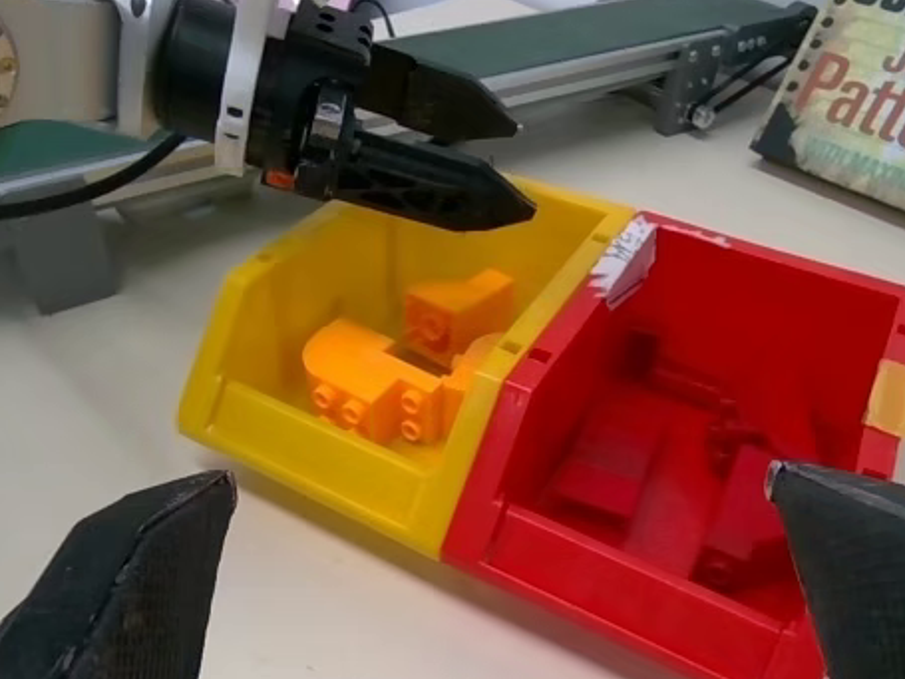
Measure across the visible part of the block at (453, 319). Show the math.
True size: about 5.6 cm
Opposite edges: (402, 331), (516, 306)
Size in pixels = sqrt((516 - 402)^2 + (331 - 306)^2) = 117 px
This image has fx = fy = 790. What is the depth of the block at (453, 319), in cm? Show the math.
Distance from the camera = focal length * true size / size in pixels = 790 * 5.6 / 117 = 37.8 cm
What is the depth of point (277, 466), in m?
0.29
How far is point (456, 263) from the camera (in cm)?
38.5
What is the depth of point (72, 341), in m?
0.38
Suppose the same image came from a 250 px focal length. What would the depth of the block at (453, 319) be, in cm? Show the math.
Distance from the camera = focal length * true size / size in pixels = 250 * 5.6 / 117 = 12.0 cm
